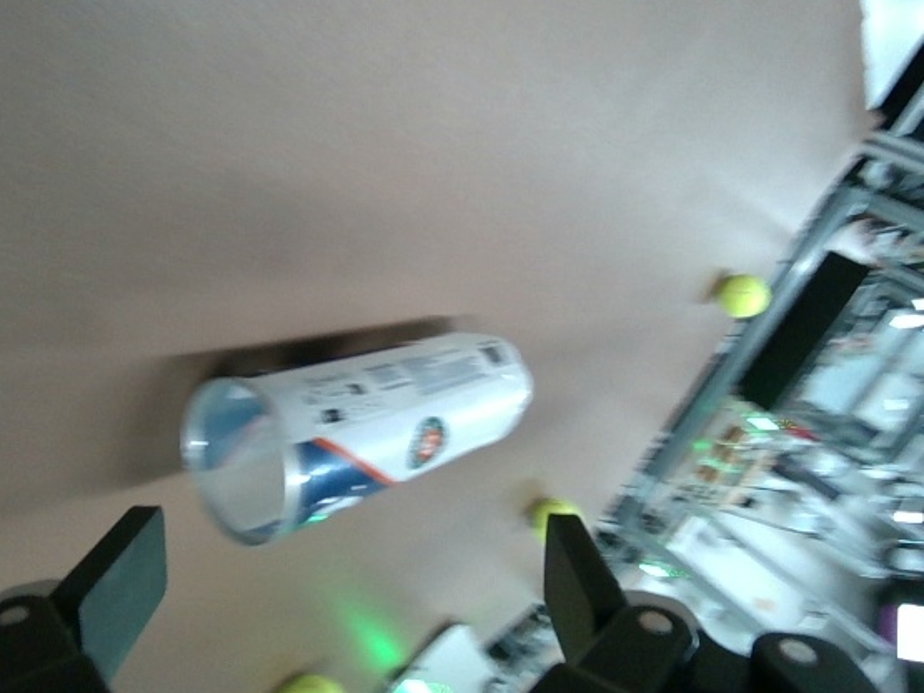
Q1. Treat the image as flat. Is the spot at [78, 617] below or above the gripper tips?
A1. below

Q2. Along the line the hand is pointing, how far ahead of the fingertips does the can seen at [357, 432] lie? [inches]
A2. 5 in

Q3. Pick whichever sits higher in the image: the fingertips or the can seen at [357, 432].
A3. the can seen at [357, 432]

